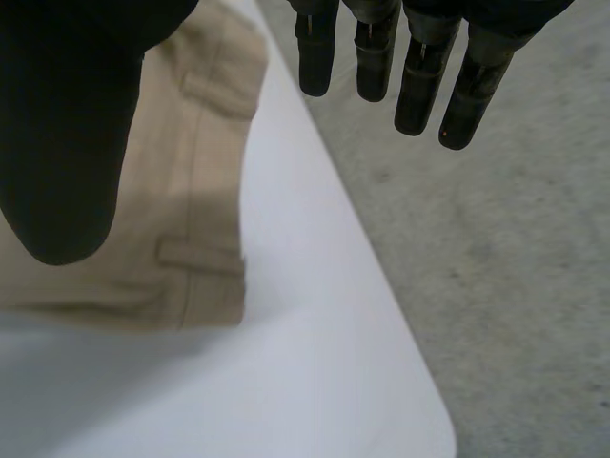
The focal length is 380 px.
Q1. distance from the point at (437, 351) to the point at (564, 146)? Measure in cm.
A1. 36.2 cm

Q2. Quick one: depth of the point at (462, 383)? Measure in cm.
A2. 59.8 cm

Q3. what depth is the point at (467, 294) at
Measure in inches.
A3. 23.3 in

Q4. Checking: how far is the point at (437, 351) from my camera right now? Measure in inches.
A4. 24.2 in

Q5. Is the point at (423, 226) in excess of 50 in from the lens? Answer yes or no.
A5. no

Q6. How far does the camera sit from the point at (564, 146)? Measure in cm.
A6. 52.2 cm

